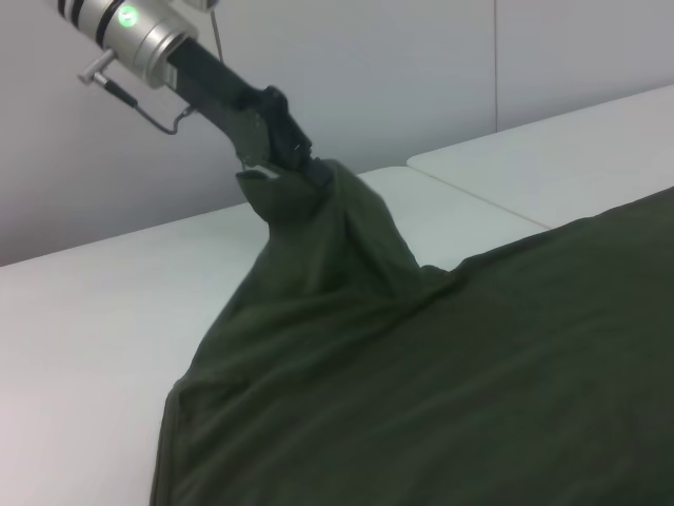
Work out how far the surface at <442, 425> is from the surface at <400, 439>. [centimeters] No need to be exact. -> 3 centimeters
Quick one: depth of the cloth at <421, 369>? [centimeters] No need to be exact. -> 43 centimeters
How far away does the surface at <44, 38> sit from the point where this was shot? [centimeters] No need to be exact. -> 71 centimeters
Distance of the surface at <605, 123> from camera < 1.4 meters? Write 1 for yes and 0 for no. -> 1
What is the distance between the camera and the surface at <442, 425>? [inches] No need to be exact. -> 15 inches
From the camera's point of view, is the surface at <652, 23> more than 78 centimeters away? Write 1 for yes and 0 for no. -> 1
